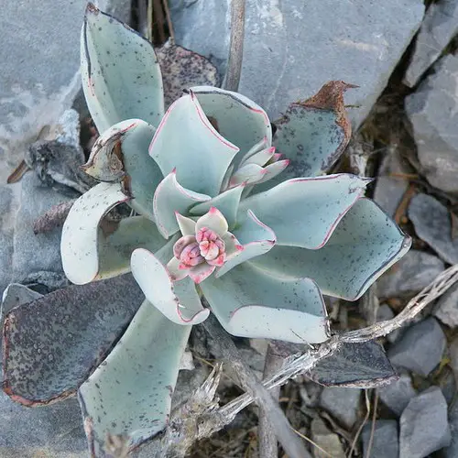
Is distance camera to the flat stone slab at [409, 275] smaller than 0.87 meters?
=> Yes.
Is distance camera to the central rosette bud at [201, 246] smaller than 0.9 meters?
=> Yes.
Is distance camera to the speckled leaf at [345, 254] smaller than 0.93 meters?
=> Yes.
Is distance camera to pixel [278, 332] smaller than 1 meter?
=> Yes.
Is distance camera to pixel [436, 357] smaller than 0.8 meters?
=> Yes.
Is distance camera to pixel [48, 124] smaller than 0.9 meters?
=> Yes.
